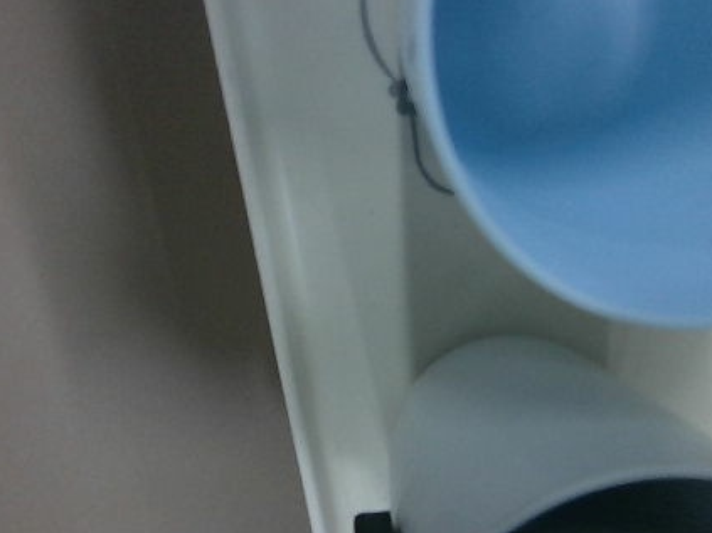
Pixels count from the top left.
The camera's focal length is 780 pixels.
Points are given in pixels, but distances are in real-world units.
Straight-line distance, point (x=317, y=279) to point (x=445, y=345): 36 millimetres.
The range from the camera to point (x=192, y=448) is 188 millimetres.
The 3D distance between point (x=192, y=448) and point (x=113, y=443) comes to 19 millimetres.
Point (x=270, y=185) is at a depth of 175 millimetres.
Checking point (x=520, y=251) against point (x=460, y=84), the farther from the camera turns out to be point (x=460, y=84).
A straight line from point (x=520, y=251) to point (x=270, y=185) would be 86 millimetres long.
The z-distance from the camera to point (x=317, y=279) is 183 millimetres.
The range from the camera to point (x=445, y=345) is 191 millimetres.
